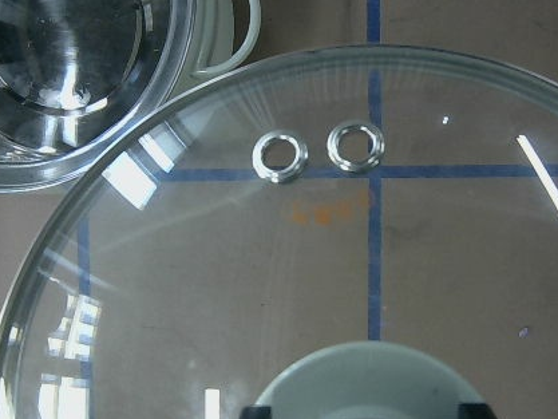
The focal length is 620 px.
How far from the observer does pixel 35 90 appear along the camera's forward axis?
47.5 centimetres

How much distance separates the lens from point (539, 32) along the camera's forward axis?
1.544 feet

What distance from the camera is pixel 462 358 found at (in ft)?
1.605

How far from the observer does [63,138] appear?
470 millimetres

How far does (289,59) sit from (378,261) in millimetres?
306

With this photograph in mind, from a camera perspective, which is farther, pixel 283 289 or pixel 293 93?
pixel 283 289

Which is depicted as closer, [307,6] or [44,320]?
[44,320]

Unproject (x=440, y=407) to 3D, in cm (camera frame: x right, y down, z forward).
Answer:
(3.9, 4.8, 14.7)

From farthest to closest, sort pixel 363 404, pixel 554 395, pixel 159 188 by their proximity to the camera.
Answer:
pixel 554 395 > pixel 159 188 > pixel 363 404

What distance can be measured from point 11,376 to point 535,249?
1.287 ft

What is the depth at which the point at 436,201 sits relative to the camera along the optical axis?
1.577 ft

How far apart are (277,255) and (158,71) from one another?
0.132 metres

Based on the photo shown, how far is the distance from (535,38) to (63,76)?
36.3 centimetres

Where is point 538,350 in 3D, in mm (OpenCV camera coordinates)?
(208, 113, 483)

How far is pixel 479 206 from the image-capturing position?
1.568 ft

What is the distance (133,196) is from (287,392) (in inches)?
4.16

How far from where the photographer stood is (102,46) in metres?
0.466

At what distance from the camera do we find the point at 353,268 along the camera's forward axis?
0.481 m

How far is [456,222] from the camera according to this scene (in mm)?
481

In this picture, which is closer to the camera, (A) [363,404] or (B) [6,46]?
(A) [363,404]

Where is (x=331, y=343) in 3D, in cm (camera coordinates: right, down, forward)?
(4.1, 10.4, 48.0)

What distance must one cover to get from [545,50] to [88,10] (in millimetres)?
349

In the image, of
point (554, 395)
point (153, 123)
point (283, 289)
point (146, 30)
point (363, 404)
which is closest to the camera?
point (363, 404)
